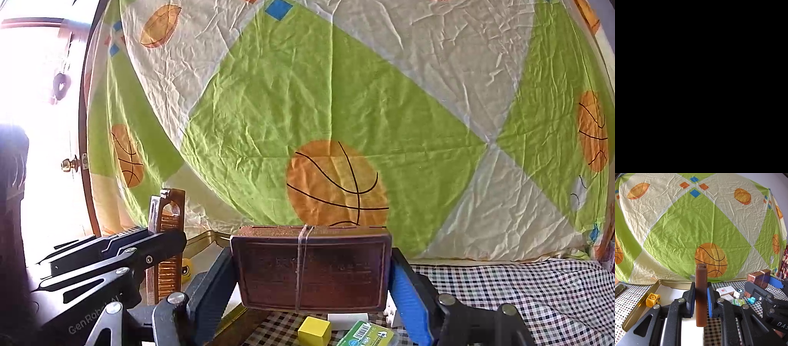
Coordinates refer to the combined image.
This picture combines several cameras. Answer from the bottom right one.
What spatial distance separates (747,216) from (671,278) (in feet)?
1.65

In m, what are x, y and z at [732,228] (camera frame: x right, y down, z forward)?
(0.140, -0.142, 0.336)

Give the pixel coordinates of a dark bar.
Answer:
[615, 293]

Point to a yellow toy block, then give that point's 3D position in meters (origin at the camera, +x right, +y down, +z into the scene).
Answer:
[653,299], at (-0.154, 0.126, 0.205)

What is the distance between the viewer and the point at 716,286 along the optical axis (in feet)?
1.26

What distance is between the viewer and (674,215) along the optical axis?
27.3 centimetres

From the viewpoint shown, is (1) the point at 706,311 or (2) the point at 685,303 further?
(1) the point at 706,311

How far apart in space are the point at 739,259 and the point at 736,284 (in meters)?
0.14

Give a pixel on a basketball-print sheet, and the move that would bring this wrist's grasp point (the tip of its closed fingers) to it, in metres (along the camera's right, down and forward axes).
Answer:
(690, 226), offset (-0.043, -0.172, 0.170)

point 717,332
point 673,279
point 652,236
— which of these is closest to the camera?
point 717,332

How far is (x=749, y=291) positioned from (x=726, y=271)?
0.28 m

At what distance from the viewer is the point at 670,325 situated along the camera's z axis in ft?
0.14

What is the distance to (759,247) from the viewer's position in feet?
1.28

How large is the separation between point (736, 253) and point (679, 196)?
1.206 ft

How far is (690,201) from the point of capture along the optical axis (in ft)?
0.90

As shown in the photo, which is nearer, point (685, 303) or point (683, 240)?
point (685, 303)

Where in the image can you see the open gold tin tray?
(636, 307)

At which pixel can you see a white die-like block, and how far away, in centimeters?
(739, 292), 28.0 centimeters

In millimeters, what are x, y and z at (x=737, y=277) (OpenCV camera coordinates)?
(199, 99, 409)

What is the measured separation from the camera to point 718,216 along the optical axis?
1.022ft

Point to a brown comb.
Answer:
(701,295)

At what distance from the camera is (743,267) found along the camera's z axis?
0.40m

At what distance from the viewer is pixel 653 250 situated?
298 millimetres
